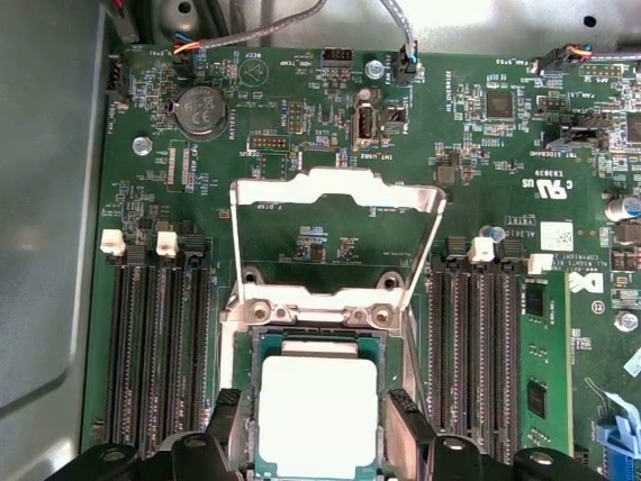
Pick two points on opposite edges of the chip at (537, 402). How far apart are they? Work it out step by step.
Physical size ≈ 1.1 cm
Edge pixels: (537, 383), (537, 415)
Size in the image = 415 − 383 = 32 px
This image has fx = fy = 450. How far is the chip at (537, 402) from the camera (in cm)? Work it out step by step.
Distance from the camera = focal length × physical size / size in the image = 450 × 1.1 / 32 = 15.5 cm
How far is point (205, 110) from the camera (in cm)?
17.8
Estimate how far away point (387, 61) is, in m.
0.186
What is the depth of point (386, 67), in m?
0.186
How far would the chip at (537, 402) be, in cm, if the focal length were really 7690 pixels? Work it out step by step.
Distance from the camera = focal length × physical size / size in the image = 7690 × 1.1 / 32 = 264.3 cm
